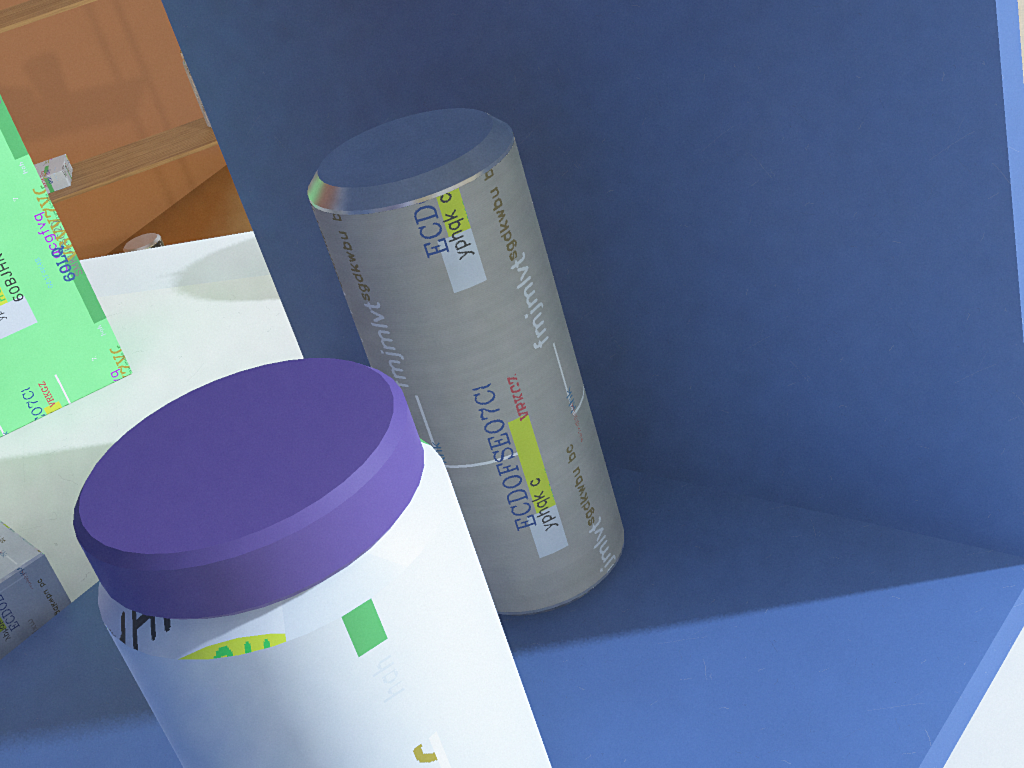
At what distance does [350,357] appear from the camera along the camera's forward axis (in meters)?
0.49

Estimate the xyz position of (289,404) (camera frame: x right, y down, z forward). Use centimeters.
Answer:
(-4.3, 0.4, 26.1)

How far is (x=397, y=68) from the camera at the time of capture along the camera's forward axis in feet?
1.27

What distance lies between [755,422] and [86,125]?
3267 mm

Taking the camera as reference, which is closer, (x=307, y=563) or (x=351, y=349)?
(x=307, y=563)

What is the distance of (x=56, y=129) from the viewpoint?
3.29m

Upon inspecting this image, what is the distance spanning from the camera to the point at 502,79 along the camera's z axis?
365 mm

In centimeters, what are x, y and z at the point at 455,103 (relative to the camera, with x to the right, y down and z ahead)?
(-1.6, -8.0, 38.1)

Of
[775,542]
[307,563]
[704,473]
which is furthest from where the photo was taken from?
[704,473]

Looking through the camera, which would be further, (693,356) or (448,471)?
(693,356)

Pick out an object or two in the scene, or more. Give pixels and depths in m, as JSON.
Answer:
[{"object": "jar", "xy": [301, 580], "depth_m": 0.231}]

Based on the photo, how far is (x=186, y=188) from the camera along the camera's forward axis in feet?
12.06

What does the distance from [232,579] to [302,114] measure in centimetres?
23.2

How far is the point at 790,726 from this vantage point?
318 millimetres

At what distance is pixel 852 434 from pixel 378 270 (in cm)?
13.5

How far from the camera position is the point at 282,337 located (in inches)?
23.63

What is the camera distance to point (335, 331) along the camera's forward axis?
1.586ft

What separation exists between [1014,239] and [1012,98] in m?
0.03
